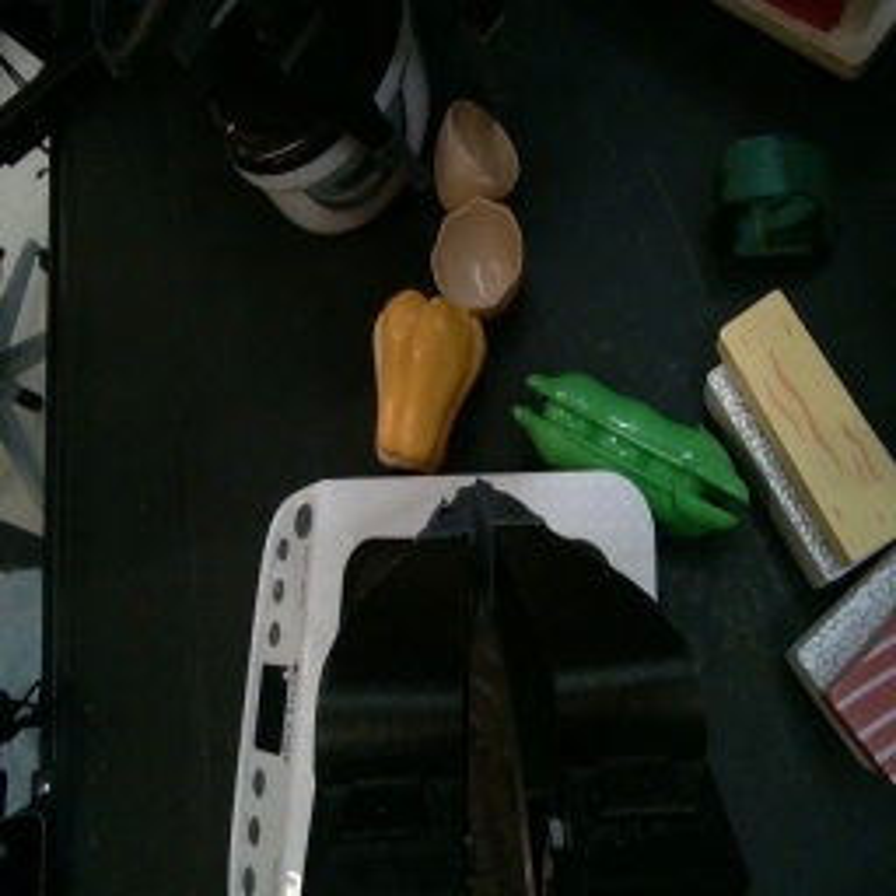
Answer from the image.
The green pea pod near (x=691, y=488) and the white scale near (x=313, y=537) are 15.9 centimeters apart.
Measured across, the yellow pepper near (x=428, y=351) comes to 4.1 centimeters.
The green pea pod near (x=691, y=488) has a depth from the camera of 20.4 centimeters.
